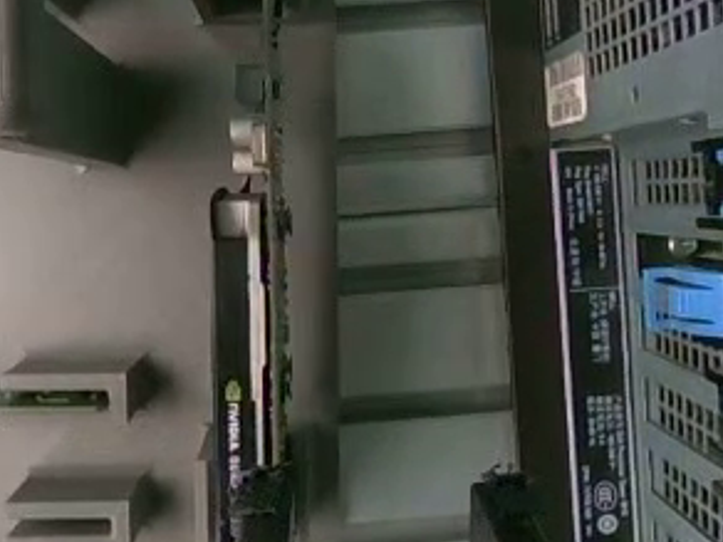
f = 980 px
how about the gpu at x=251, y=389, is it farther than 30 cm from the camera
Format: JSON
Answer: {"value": false}
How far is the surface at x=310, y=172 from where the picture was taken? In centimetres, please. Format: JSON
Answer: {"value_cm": 29.1}
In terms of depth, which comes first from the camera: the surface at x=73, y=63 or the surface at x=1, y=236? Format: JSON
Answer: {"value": "surface at x=73, y=63"}
